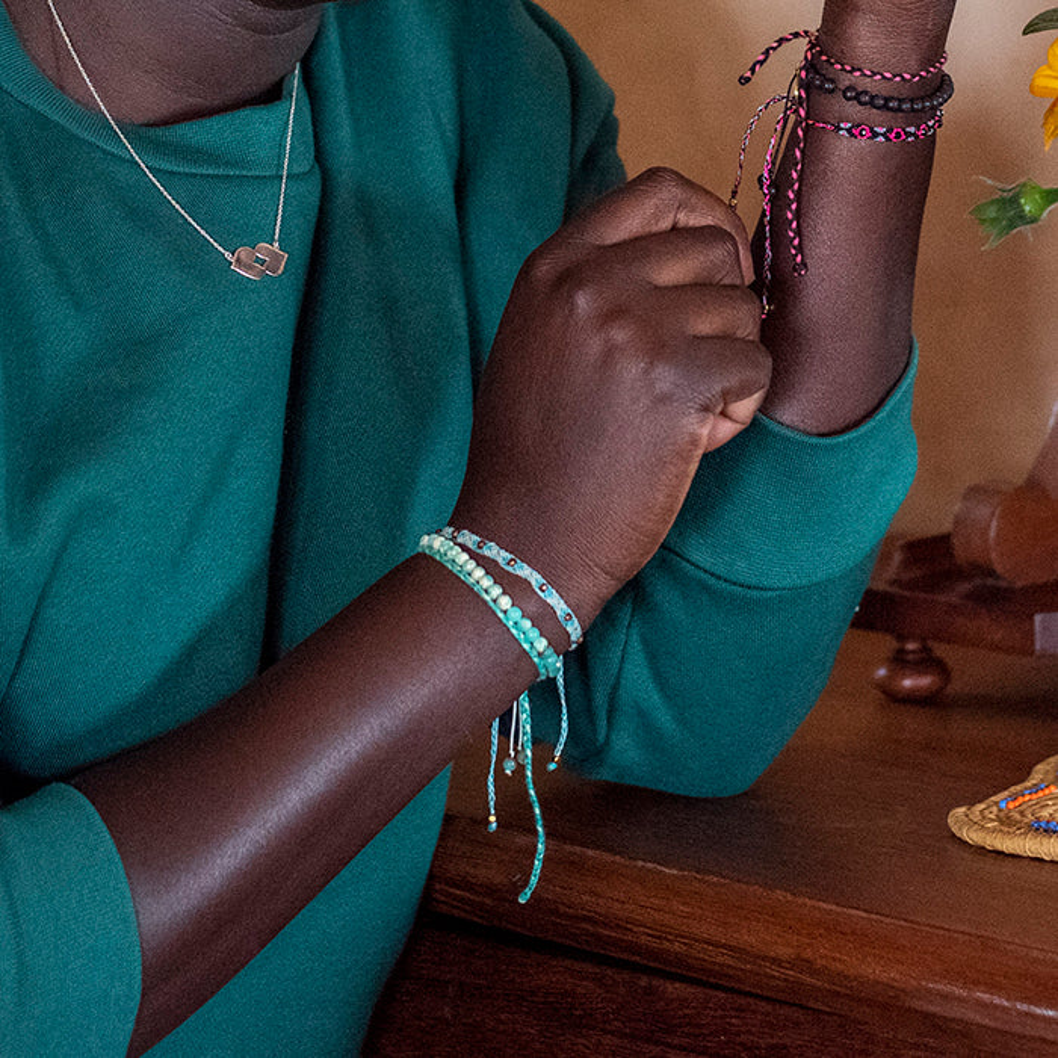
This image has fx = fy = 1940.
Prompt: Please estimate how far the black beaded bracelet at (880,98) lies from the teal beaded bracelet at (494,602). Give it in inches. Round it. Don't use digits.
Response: ten inches

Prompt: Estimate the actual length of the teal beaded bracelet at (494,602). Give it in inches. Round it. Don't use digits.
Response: three inches

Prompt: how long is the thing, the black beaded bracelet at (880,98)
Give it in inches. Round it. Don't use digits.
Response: two inches

